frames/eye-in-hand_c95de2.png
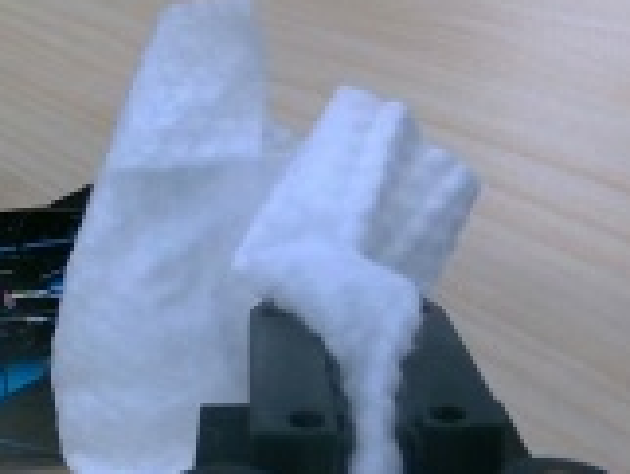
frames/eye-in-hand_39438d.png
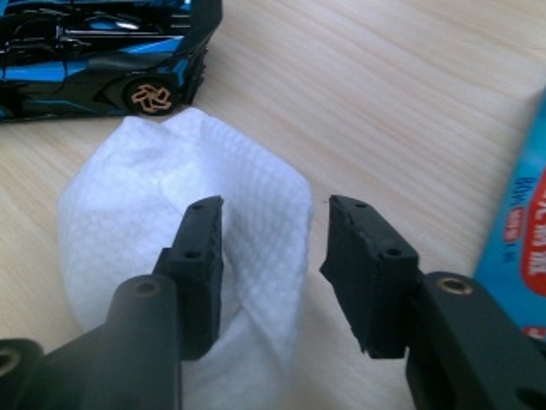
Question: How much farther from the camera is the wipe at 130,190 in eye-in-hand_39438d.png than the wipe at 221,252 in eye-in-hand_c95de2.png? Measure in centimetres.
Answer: 2.6cm

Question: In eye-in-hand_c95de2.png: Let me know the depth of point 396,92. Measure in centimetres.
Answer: 25.9cm

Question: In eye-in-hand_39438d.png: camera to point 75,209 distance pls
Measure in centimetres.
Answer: 11.2cm

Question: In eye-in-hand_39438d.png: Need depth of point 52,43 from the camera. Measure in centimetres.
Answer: 14.3cm

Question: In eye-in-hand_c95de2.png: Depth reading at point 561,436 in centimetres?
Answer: 16.4cm

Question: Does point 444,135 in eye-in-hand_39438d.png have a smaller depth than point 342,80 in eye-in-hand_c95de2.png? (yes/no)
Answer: yes

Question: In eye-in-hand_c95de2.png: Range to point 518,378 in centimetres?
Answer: 17.6cm

